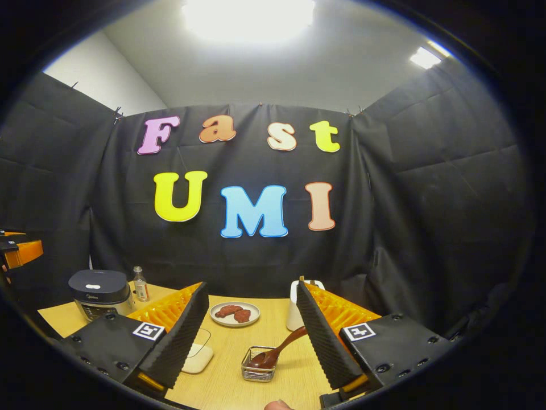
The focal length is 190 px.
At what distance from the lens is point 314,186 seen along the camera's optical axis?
3.543 ft

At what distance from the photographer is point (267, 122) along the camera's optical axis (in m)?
1.178

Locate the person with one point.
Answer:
(278, 405)

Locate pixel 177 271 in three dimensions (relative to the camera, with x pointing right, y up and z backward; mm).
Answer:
(-534, -430, -863)

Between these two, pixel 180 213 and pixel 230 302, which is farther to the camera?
pixel 180 213

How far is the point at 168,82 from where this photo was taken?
2056 mm

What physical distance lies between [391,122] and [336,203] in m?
0.736

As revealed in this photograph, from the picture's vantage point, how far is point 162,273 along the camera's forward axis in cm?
84.6

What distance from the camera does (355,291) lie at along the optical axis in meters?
0.886

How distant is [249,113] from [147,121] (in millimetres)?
831

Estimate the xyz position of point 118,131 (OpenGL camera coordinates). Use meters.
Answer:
(-1.273, 0.730, -0.976)

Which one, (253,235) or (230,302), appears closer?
(230,302)

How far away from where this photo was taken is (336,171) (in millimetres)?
1139

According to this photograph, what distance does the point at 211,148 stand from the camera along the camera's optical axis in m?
1.062

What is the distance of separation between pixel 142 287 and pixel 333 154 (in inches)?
55.72

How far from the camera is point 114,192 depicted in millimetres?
901

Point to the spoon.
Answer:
[274,355]

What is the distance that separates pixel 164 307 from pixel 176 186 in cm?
105.0
